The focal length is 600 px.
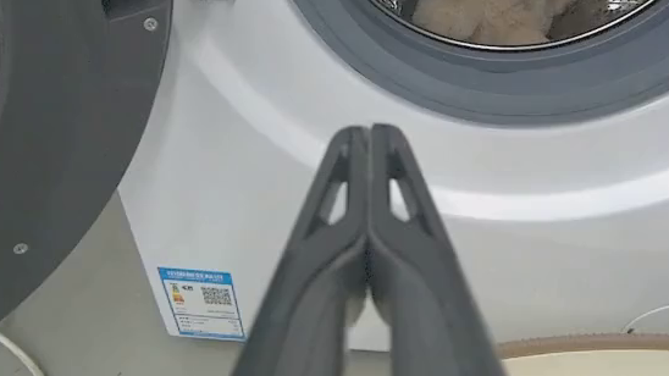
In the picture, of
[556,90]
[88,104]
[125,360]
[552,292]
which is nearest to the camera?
[88,104]

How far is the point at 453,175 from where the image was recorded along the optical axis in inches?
18.34

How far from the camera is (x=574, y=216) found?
17.96 inches

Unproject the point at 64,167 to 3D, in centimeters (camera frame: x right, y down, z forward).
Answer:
(-15.6, -1.3, 35.9)

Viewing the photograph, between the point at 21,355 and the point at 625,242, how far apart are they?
0.608 metres

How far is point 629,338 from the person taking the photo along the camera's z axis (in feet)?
1.582

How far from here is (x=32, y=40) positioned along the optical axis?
12.26 inches

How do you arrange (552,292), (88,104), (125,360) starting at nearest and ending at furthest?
(88,104)
(552,292)
(125,360)

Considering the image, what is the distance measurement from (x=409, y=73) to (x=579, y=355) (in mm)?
277

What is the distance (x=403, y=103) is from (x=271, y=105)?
0.323 ft

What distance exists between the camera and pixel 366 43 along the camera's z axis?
409mm

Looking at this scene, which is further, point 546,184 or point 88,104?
point 546,184

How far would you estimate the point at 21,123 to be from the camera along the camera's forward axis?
331 mm

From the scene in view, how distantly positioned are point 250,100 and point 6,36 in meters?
0.172

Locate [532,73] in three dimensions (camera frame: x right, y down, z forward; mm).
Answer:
(150, -88, 442)

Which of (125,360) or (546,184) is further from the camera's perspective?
(125,360)

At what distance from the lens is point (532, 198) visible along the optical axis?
1.525 feet

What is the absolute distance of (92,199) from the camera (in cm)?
38.1

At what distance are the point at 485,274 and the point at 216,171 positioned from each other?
9.39 inches

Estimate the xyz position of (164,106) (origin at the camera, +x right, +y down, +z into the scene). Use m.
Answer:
(-0.123, -0.060, 0.442)

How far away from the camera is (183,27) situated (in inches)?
15.92

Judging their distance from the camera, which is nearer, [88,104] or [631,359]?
[88,104]

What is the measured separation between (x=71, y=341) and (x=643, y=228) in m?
0.586
